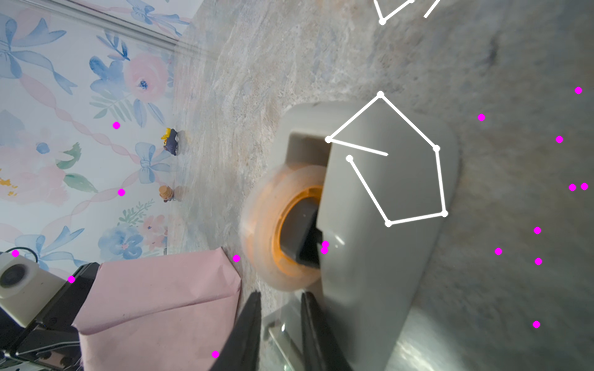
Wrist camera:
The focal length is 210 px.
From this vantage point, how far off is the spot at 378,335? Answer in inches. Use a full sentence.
The distance from the camera to the spot at 378,335 is 3.3 inches.
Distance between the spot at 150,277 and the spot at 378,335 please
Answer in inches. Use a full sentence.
The Euclidean distance from the spot at 150,277 to the spot at 378,335 measures 9.1 inches.
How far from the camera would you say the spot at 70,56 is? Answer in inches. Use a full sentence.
In camera coordinates, the spot at 70,56 has a depth of 23.5 inches.
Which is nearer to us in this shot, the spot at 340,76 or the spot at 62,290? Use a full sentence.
Between the spot at 340,76 and the spot at 62,290, the lens is nearest to the spot at 340,76.
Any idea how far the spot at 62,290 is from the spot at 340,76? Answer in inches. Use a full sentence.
The real-world distance between the spot at 62,290 and the spot at 340,76 is approximately 15.1 inches.
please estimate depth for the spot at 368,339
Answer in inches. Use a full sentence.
Measured from the camera, the spot at 368,339 is 3.2 inches away.
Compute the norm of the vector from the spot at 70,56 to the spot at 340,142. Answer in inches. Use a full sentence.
The distance of the spot at 70,56 from the spot at 340,142 is about 35.1 inches.
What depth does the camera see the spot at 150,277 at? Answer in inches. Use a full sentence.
The camera's distance to the spot at 150,277 comes out to 8.7 inches.
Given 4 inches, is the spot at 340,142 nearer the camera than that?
yes
